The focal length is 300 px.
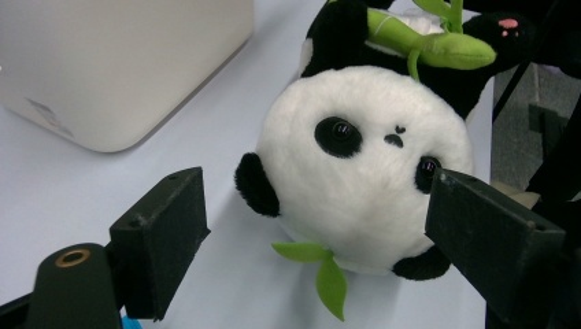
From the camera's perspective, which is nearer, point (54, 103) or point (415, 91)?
point (415, 91)

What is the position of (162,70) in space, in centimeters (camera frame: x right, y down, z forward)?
(-11.0, -8.0, 25.3)

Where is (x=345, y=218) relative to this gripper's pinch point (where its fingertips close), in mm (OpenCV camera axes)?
(18, 20, 35)

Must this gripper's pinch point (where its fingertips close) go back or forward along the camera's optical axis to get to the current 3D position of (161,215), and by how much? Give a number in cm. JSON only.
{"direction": "back", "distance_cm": 4.2}

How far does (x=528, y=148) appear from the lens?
117.5 cm

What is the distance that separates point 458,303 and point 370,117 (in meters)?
0.153

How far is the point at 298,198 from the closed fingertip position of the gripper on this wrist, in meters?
0.045

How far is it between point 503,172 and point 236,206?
3.957 ft

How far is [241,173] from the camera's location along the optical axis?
0.561ft

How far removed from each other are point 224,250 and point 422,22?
216 mm

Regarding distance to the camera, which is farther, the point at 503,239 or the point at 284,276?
the point at 284,276

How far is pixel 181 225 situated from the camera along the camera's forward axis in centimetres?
8.2

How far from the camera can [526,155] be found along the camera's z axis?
115.4 cm

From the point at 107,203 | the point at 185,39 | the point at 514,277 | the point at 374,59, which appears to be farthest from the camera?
the point at 185,39

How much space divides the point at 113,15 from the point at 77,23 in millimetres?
25

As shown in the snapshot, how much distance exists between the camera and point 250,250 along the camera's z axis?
221 millimetres

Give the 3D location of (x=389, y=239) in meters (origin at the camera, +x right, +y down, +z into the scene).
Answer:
(0.050, 0.038, 0.150)

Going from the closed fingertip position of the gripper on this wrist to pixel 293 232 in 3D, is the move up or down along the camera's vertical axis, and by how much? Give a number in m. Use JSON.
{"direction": "down", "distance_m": 0.032}

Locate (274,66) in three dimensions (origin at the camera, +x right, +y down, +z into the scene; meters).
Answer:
(-0.019, -0.114, 0.346)

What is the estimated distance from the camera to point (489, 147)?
0.288 metres

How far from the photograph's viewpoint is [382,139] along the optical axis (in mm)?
147

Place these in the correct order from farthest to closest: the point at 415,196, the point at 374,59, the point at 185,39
1. the point at 185,39
2. the point at 374,59
3. the point at 415,196

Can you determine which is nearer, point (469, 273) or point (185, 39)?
point (469, 273)

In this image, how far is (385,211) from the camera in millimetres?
145

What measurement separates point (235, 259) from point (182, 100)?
17.8 centimetres

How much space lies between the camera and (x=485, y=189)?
7.8 cm

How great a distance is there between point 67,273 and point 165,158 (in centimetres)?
22.1
